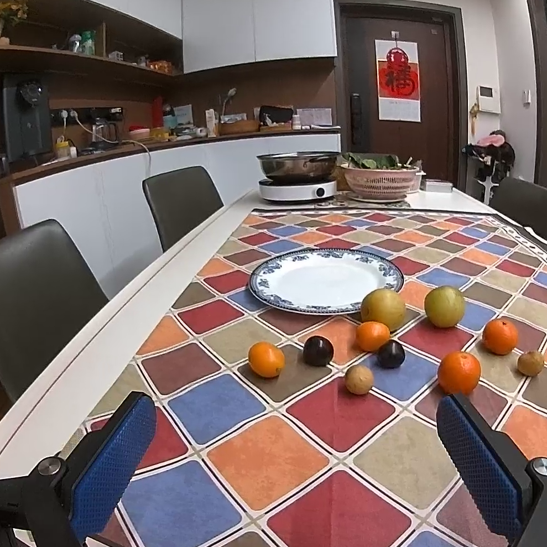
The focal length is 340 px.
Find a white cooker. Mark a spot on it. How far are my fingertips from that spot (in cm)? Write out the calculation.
Where the fingertips would meet: at (295, 387), depth ≈ 13.1 cm
White cooker: at (298, 189), depth ≈ 95.8 cm
Forward = object depth - fingertip depth = 95.8 - 13.1 = 82.7 cm
Right of the fingertips ≈ 0.6 cm
Down from the fingertips ≈ -35.2 cm
Distance = √(forward² + right² + down²) = √(82.7² + 0.6² + (-35.2)²) = 89.9 cm
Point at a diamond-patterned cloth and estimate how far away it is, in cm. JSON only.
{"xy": [339, 454], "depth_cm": 23.0}
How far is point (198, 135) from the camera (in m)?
2.057
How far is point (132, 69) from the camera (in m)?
1.456
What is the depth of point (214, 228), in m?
0.812
